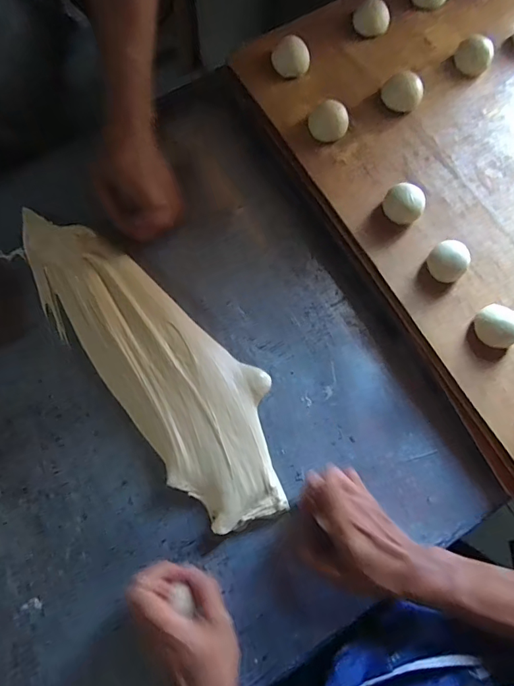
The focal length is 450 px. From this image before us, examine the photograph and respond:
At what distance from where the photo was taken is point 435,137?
0.535 m

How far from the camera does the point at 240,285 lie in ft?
1.718

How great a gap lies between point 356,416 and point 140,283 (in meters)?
0.280

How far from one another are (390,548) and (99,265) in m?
0.412

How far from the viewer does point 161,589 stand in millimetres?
389

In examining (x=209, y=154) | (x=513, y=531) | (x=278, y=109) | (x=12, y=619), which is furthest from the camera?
(x=513, y=531)

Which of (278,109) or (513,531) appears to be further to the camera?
(513,531)

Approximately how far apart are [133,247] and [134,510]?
11.56 inches

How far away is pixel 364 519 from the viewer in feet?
1.352

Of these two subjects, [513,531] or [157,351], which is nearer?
[157,351]

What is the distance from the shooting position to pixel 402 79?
53.1 centimetres

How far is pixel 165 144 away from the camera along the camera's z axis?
0.609 meters

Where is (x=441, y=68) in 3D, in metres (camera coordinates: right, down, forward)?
(0.230, -0.341, 0.561)

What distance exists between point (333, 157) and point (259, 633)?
510 mm

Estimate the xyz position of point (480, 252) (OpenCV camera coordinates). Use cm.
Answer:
(24.7, -9.9, 49.6)

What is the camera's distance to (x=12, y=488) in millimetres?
454

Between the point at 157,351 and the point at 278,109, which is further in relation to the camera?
the point at 278,109

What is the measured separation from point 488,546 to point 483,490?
1032mm

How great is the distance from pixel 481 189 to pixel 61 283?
490 mm

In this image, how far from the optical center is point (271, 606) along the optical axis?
43.6 cm

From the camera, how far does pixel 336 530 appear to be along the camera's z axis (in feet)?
1.323

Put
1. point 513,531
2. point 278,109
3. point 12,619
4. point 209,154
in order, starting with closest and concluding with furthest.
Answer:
point 12,619
point 278,109
point 209,154
point 513,531

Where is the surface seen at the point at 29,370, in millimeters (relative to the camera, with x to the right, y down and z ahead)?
(-247, 30, 488)
